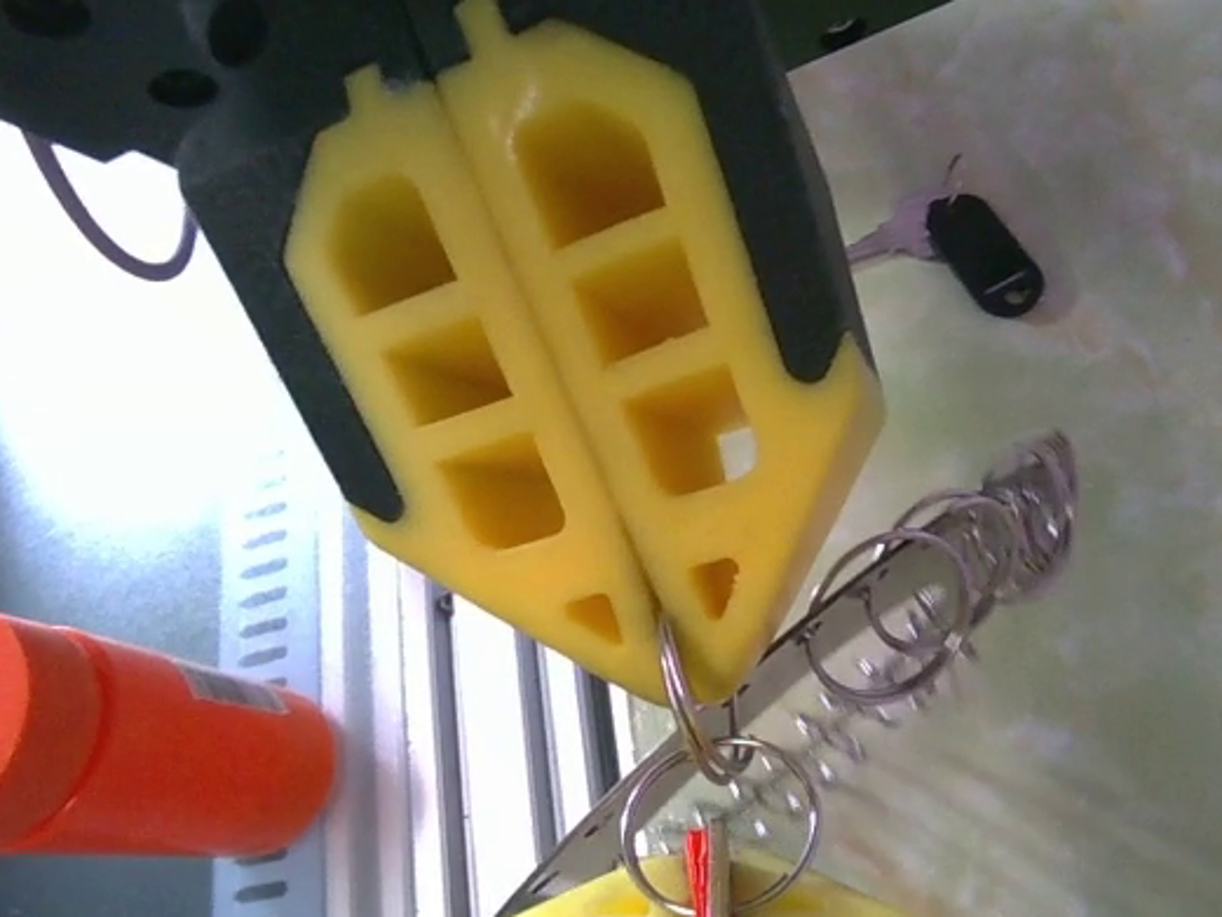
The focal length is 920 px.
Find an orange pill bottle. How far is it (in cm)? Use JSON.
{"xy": [80, 742], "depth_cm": 19.9}
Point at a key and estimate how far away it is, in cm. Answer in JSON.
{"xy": [904, 233], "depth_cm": 30.0}
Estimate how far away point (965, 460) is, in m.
0.272
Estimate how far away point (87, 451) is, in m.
0.366
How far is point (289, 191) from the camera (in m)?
0.080
